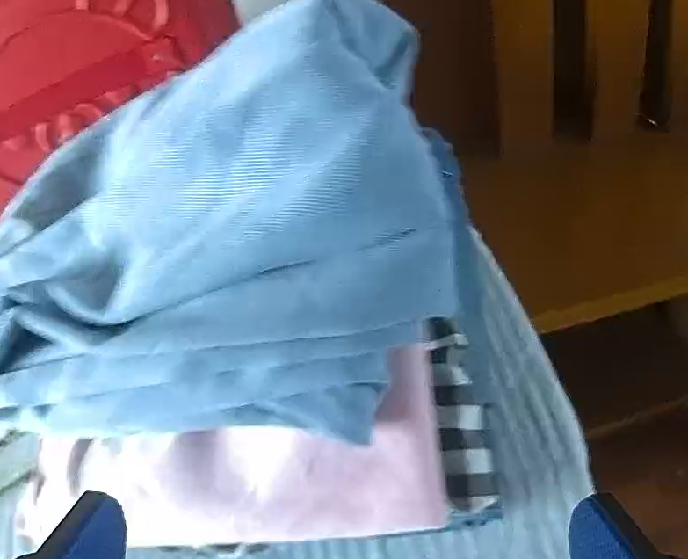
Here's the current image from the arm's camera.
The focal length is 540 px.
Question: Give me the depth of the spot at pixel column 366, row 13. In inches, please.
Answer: ~7.4 in.

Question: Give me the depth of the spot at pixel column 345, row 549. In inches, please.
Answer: ~9.4 in.

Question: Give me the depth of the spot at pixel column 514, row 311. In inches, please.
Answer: ~12.3 in.

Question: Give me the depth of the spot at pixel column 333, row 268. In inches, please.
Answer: ~6.0 in.

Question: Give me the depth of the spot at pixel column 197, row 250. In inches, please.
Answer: ~6.1 in.

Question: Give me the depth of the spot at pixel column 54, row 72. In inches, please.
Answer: ~14.6 in.

